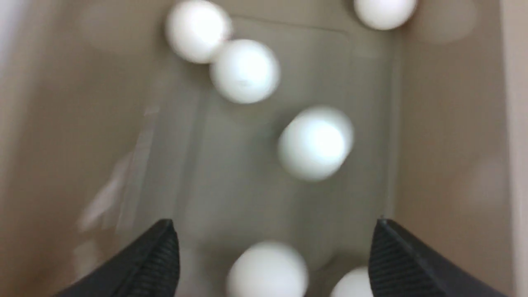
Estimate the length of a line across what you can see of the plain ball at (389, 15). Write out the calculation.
Real size: about 3.6 cm
Edge pixels: (357, 15), (411, 15)
Apparent size = 411 - 357 = 54 px
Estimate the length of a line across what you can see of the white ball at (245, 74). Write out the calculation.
Real size: about 4.1 cm
Edge pixels: (245, 39), (245, 103)
Apparent size = 103 - 39 = 64 px
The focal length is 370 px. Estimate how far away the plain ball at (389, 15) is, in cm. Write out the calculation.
Distance from the camera = focal length * real size / apparent size = 370 * 3.6 / 54 = 24.7 cm
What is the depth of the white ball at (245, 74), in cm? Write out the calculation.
Distance from the camera = focal length * real size / apparent size = 370 * 4.1 / 64 = 23.7 cm
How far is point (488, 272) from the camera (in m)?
0.149
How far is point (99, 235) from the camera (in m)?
0.216
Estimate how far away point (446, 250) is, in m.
0.175
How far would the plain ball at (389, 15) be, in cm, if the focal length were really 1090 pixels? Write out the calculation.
Distance from the camera = focal length * real size / apparent size = 1090 * 3.6 / 54 = 72.7 cm
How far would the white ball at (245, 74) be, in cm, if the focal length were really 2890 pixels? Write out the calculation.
Distance from the camera = focal length * real size / apparent size = 2890 * 4.1 / 64 = 185.1 cm
